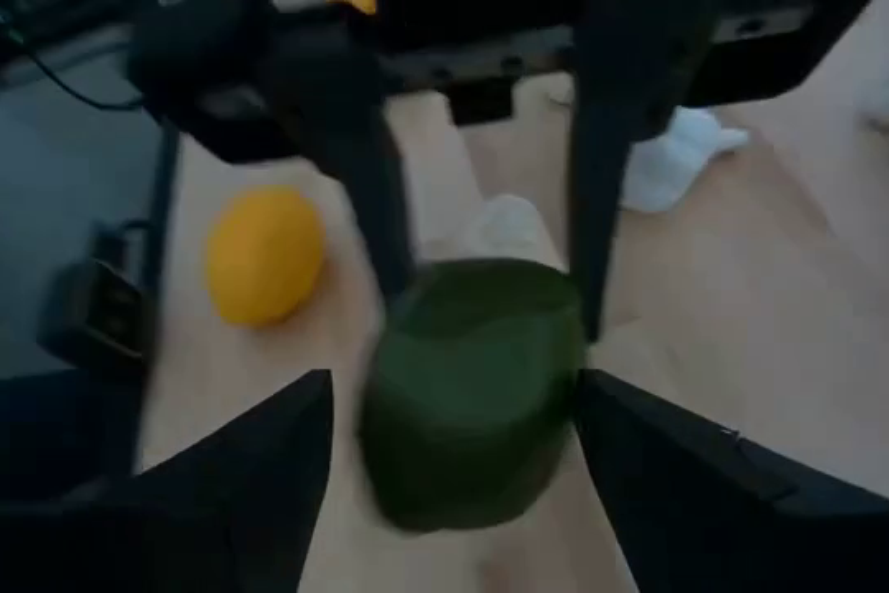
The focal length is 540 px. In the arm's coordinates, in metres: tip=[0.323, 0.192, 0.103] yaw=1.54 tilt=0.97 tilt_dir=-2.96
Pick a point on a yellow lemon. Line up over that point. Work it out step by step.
Yellow lemon: at (267, 233)
Spot straight below the gripper: (461, 390)
Offset right in the picture ≈ -0.104 m
Offset up in the picture ≈ 0.122 m
Picture right, in the arm's axes = (cos(yaw), sin(yaw)) = (cos(1.54), sin(1.54)) = (0.031, 1.000)
Picture up, in the arm's axes = (-sin(yaw), cos(yaw)) = (-1.000, 0.031)
Move = offset right × picture right + offset up × picture up = -0.104 × (0.031, 1.000) + 0.122 × (-1.000, 0.031) = (-0.125, -0.100) m
Goal = tip + move = (0.323, 0.192) + (-0.125, -0.100) = (0.198, 0.092) m
Length of the move = √((-0.125)² + (-0.100)²) = 0.160 m
Lined up already (within 0.02 m)? 0.160 ≥ 0.02, so no
